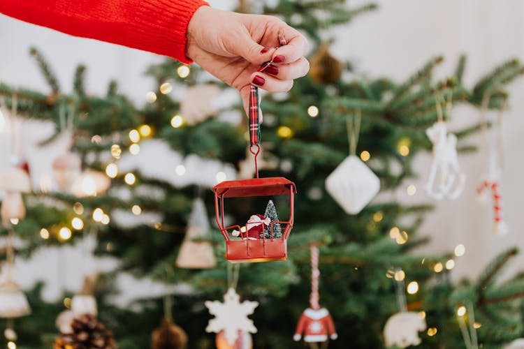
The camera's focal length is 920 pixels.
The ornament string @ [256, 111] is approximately 0.01 meters in width.
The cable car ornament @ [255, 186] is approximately 0.08 meters in width.
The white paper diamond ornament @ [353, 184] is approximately 0.08 meters in width.
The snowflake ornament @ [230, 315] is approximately 0.07 meters in width.
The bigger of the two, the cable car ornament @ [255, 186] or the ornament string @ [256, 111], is the cable car ornament.
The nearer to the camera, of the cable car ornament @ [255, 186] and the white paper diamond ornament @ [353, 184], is the cable car ornament.
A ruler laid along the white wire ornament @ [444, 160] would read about 0.13 meters.
